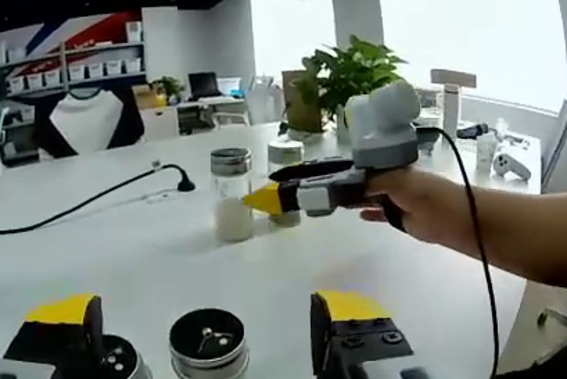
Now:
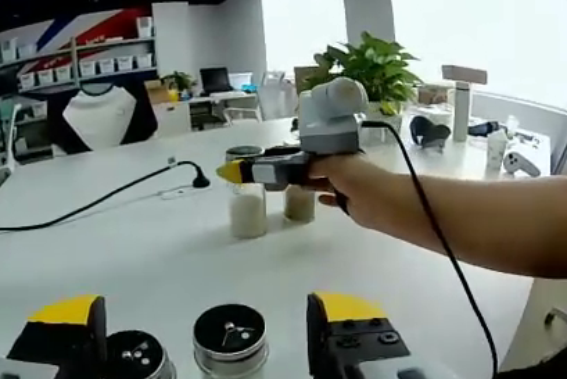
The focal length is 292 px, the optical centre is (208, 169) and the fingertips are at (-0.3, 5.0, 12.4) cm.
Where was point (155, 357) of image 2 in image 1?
[129, 363]
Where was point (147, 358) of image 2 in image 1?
[121, 364]
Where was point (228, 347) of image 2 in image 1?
[204, 354]
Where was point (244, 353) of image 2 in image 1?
[223, 359]
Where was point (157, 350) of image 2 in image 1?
[131, 356]
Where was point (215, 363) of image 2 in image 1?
[192, 370]
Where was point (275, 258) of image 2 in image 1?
[259, 262]
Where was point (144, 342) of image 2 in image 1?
[119, 347]
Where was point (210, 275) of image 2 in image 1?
[193, 279]
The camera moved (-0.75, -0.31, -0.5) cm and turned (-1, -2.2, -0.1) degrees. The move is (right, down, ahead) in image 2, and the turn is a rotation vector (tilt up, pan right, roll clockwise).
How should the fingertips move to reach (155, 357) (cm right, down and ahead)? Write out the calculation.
Match in image 1: (129, 363)
Lens distortion: too large to triangulate
Depth ≈ 13.2 cm
Right of the camera ≈ -2.9 cm
Down from the camera ≈ 10.1 cm
From the fingertips = (right, down, depth) - fingertips = (-2.9, 10.1, 13.2) - (-0.3, 5.0, 12.4) = (-2.6, 5.1, 0.8) cm
Between the fingers? no
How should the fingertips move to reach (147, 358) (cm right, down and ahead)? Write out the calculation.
Match in image 1: (121, 364)
Lens distortion: too large to triangulate
Depth ≈ 13.1 cm
Right of the camera ≈ -3.3 cm
Down from the camera ≈ 10.2 cm
From the fingertips = (right, down, depth) - fingertips = (-3.3, 10.2, 13.1) - (-0.3, 5.0, 12.4) = (-3.0, 5.2, 0.7) cm
Between the fingers? no
